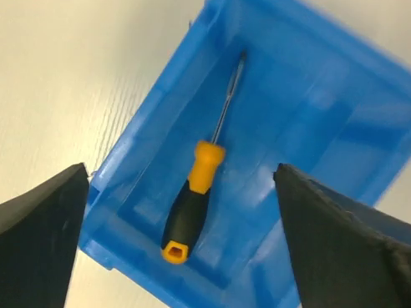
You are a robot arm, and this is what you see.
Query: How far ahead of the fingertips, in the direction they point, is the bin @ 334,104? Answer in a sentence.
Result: Projected onto the approach axis, the distance from the fingertips to the bin @ 334,104 comes to 127 mm.
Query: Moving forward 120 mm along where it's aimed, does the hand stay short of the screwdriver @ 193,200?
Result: No
